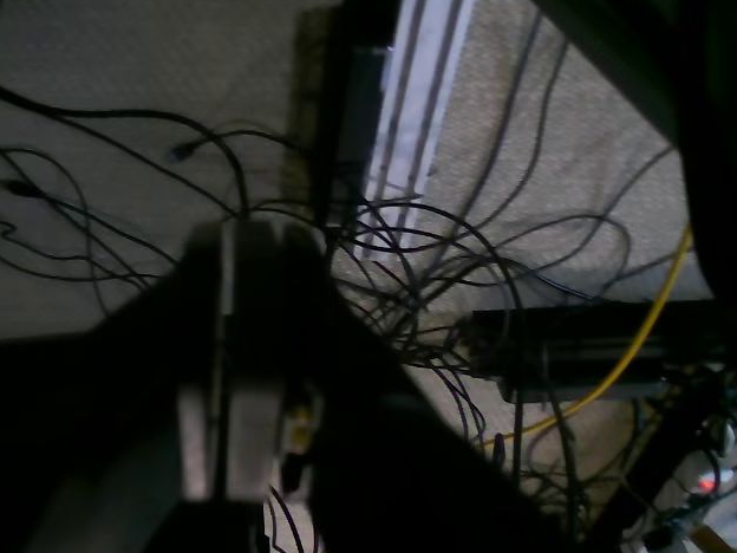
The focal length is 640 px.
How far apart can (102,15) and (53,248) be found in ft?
0.93

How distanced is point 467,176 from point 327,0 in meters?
0.26

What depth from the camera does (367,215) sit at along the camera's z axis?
29.08 inches

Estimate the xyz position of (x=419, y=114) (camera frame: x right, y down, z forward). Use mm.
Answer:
(45, -158, 661)

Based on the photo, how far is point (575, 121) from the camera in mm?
733

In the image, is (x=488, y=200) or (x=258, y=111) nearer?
(x=258, y=111)

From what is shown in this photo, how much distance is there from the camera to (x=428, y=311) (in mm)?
859

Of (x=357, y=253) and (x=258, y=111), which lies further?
(x=357, y=253)

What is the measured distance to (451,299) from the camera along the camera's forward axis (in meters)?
0.85

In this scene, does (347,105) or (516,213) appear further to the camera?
(516,213)

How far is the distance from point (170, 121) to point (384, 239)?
0.28 metres

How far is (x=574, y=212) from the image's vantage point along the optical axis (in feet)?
2.64

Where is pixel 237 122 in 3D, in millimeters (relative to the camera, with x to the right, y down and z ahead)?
(-135, -158, 654)

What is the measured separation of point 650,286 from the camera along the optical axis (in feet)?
2.88

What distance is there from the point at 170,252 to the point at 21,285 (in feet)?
0.66

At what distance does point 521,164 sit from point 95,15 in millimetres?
468

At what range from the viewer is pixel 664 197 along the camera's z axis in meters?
0.81

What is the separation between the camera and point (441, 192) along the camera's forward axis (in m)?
0.76

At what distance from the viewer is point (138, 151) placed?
0.66 meters

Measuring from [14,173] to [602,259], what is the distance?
0.70 metres

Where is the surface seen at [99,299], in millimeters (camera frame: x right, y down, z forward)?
(-340, 28, 767)
